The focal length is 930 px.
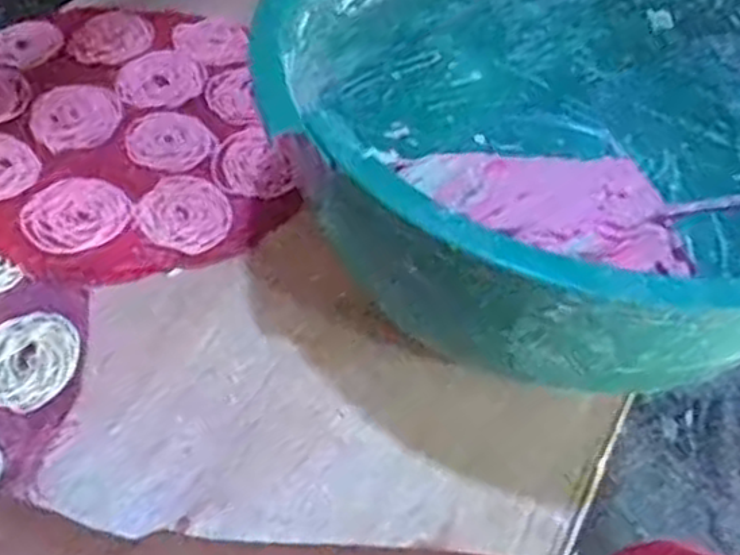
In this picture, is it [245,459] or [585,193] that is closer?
[245,459]

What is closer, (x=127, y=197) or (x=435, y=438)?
(x=435, y=438)

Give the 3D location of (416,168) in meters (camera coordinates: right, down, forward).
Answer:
(0.040, -0.095, 0.805)

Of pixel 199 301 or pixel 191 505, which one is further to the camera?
pixel 199 301

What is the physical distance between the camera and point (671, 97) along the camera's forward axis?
834 mm

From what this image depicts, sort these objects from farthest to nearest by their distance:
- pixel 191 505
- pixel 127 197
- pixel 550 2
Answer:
pixel 550 2
pixel 127 197
pixel 191 505

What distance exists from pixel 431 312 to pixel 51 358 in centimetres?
27.6

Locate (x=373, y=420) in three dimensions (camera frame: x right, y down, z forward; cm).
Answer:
(0.2, 10.1, 66.4)

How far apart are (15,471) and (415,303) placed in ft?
0.928

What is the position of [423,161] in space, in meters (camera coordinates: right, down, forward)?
(0.046, -0.101, 0.809)

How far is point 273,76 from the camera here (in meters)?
0.594

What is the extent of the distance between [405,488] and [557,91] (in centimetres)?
42.4

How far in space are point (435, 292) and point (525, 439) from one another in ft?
0.498

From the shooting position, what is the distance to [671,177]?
0.840 metres

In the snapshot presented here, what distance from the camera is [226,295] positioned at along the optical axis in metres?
0.717

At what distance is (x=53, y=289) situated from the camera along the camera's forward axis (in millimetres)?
705

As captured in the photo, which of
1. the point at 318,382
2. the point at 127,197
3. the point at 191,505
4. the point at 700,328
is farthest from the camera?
the point at 127,197

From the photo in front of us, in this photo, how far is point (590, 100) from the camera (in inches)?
34.19

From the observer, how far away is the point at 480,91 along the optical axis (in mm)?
863

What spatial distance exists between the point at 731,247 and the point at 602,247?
0.173 meters

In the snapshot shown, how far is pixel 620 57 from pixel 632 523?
3.560 ft

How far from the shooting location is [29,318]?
68.4 centimetres

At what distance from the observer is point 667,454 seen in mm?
1773
